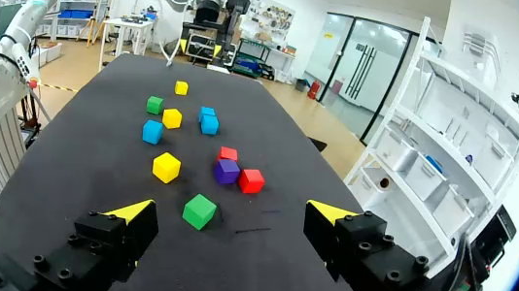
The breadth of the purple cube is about 40 millimetres.
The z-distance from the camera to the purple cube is 325 millimetres.
